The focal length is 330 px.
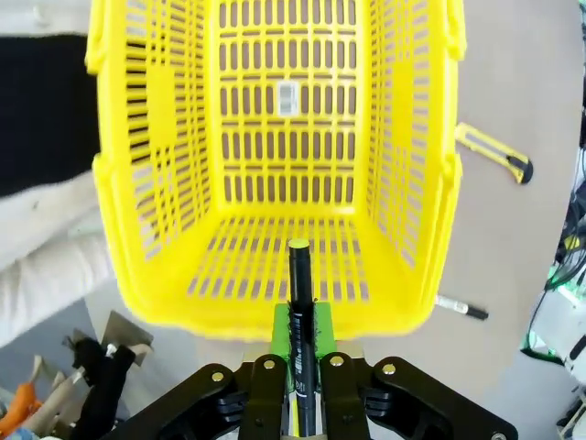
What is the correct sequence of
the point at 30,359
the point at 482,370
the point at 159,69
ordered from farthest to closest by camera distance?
the point at 30,359 → the point at 482,370 → the point at 159,69

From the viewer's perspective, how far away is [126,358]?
1.62 meters

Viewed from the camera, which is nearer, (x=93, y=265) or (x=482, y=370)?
(x=93, y=265)

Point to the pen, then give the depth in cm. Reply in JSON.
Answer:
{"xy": [299, 293], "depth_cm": 13.6}

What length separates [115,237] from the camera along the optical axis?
239 millimetres

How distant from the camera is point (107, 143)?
0.22 m

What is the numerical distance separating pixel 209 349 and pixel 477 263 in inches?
17.61

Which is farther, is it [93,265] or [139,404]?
[139,404]

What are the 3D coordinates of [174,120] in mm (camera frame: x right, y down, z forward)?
(-115, -100, 301)

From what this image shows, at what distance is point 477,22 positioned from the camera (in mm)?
319

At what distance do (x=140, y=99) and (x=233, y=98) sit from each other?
146 mm

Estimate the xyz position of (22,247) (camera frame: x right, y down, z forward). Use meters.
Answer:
(-0.276, 0.026, 0.259)

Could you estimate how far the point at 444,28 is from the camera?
0.17 meters

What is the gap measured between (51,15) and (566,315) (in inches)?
38.28

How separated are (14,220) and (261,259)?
9.98 inches

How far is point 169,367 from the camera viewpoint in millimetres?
1758

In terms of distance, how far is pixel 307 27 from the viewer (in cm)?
33.6

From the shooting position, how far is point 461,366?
50.7cm
